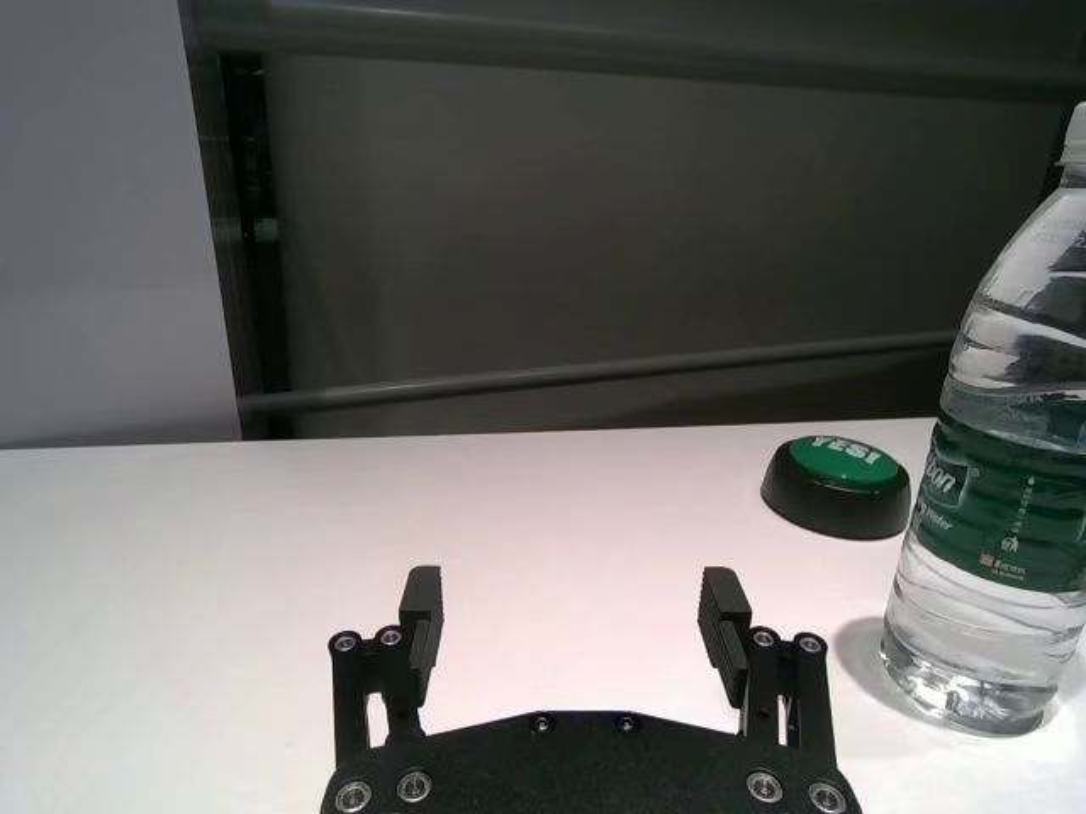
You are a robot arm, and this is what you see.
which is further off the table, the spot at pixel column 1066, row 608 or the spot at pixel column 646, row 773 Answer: spot at pixel column 646, row 773
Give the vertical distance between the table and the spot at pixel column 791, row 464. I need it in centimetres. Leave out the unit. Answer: 3.3
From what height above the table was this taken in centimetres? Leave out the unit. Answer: 20.4
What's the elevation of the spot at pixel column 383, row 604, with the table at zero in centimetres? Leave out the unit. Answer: 0.0
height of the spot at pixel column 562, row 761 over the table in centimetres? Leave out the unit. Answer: 11.8
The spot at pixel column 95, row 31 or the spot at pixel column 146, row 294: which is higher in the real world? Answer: spot at pixel column 95, row 31
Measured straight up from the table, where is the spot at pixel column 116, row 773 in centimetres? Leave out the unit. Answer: 0.0
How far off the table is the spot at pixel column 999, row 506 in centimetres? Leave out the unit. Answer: 9.5
